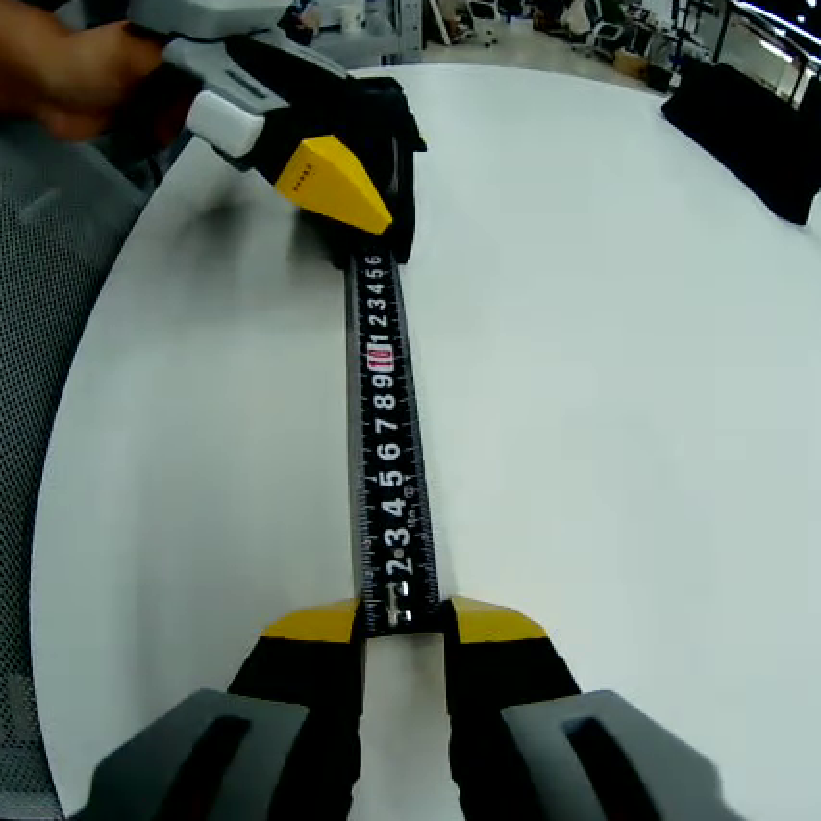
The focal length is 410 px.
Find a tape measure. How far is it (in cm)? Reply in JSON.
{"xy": [400, 598], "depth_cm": 11.3}
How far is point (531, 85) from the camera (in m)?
0.346
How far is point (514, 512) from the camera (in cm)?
13.8
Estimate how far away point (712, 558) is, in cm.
12.1
